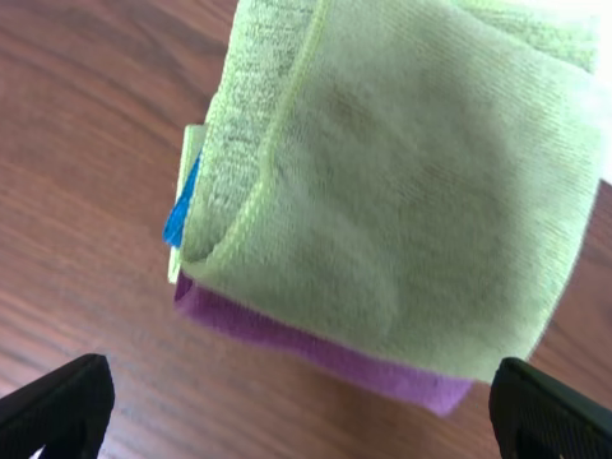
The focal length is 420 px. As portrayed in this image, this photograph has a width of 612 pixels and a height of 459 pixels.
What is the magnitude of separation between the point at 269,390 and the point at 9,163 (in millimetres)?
200

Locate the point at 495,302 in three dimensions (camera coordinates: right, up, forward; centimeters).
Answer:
(7.3, -2.8, 16.1)

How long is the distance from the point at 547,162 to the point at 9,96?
0.29m

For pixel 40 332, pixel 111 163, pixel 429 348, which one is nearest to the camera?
pixel 429 348

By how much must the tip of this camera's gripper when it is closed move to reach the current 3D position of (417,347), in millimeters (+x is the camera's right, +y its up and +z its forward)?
(43, -9, 54)

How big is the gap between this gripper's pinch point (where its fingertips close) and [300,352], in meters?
0.06

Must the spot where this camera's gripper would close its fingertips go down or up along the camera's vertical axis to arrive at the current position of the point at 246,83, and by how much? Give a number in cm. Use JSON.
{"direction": "up", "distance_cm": 8.3}

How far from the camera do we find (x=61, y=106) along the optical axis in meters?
0.25

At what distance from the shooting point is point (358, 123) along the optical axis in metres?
0.15

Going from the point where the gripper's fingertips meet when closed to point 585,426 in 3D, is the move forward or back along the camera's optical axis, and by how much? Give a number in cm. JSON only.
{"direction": "back", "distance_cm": 3.0}

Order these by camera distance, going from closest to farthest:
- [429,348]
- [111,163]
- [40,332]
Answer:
[429,348]
[40,332]
[111,163]

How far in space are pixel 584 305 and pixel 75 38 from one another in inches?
15.80

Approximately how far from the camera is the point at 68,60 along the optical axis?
253mm

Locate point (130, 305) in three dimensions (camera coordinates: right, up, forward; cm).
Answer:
(-10.0, -4.3, 23.4)

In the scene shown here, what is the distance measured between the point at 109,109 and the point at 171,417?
0.19m

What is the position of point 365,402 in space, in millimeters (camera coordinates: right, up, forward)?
(37, -107, 257)

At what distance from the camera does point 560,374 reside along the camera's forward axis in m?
0.30

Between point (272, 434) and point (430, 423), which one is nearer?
point (272, 434)

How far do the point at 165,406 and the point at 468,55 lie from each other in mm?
228

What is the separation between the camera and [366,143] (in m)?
0.15

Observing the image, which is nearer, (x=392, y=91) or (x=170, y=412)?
(x=392, y=91)

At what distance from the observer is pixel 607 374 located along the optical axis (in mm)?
306

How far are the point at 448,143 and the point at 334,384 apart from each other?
0.536 ft

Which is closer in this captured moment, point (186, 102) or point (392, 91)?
point (392, 91)

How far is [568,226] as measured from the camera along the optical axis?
0.17 m

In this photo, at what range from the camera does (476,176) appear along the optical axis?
162mm

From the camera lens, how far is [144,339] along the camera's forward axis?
9.14 inches
